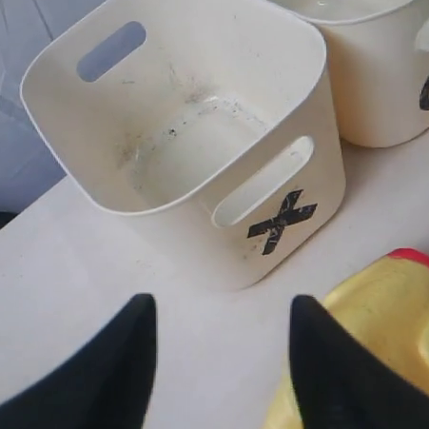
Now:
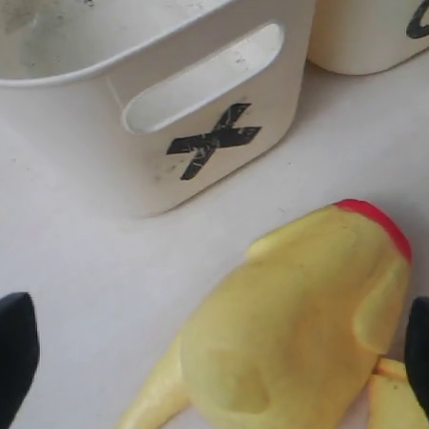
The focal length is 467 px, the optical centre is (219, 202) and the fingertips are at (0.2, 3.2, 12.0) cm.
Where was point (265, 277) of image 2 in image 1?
[337, 318]
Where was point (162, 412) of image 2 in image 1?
out of view
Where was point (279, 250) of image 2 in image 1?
[346, 297]
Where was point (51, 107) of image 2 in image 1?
[165, 222]
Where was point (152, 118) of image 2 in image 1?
[232, 215]
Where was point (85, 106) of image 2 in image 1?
[186, 217]
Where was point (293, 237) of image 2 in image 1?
[356, 285]
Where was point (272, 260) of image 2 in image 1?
[342, 305]
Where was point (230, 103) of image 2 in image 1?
[287, 192]
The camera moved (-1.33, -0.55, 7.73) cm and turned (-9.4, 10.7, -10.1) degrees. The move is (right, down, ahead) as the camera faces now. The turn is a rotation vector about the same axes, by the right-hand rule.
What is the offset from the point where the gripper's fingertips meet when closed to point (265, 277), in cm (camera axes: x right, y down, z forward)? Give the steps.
In image 1: (337, 318)
Lens distortion: small
Corrected for the turn = (337, 318) rotated by (9.4, -10.7, 10.1) degrees = (231, 248)
Parallax in x = 231 − 265 = -34 px
Pixels from centre = 231 − 219 = 12 px
Depth = (focal length × move right − pixels from centre × move ahead) ÷ parallax = (467 × (-1.33) − 12 × 7.73) ÷ (-34) = (-621.11 − 92.76) ÷ (-34) = -713.87 ÷ (-34) = 21.0 cm
Right of the camera = (x − centre x) × depth ÷ focal length = (265 − 219) × 21.0 ÷ 467 = 2.1 cm
Down from the camera = (y − centre y) × depth ÷ focal length = (277 − 202) × 21.0 ÷ 467 = 3.4 cm
Offset = (right, down, depth) − fingertips = (2.1, 3.4, 21.0) − (0.2, 3.2, 12.0) = (1.9, 0.2, 9.0) cm
Between the fingers? no
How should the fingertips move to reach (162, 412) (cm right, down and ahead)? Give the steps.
In image 1: out of view, so can't triangulate
Estimated depth ≈ 23.2 cm
Right of the camera = (x − centre x) × depth ÷ focal length = (162 − 219) × 23.2 ÷ 467 = -2.8 cm
Down from the camera = (y − centre y) × depth ÷ focal length = (412 − 202) × 23.2 ÷ 467 = 10.4 cm
Offset = (right, down, depth) − fingertips = (-2.8, 10.4, 23.2) − (0.2, 3.2, 12.0) = (-3.0, 7.2, 11.2) cm
Between the fingers? no
